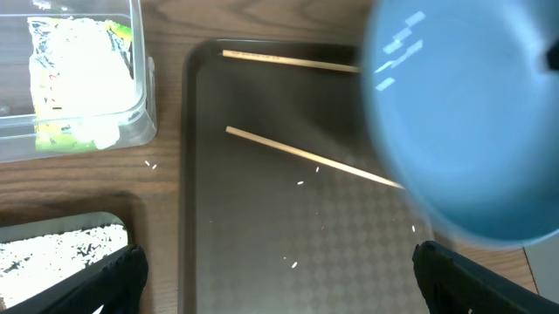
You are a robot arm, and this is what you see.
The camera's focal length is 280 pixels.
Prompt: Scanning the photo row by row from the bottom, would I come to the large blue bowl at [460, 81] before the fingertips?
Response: No.

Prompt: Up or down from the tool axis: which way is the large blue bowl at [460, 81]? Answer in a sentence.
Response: In the end effector's frame, the vertical direction toward the large blue bowl at [460, 81] is up.

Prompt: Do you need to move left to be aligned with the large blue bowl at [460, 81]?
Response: no

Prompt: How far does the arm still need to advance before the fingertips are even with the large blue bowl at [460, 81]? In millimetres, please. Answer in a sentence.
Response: Projected onto the approach axis, the distance from the fingertips to the large blue bowl at [460, 81] comes to 154 mm.

